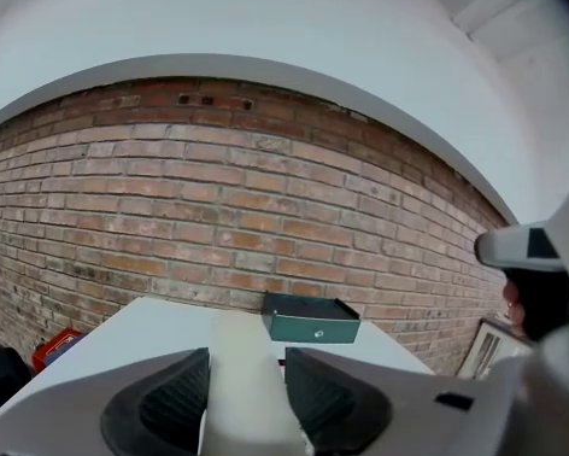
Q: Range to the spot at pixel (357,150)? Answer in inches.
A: about 23.5 in
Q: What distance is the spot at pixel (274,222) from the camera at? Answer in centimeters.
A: about 52.5 cm
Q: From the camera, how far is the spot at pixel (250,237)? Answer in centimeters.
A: about 50.8 cm
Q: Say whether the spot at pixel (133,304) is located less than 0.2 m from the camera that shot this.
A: no
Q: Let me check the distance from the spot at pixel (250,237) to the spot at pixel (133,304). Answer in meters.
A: about 0.390 m
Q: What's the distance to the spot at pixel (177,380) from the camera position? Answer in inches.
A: about 1.8 in
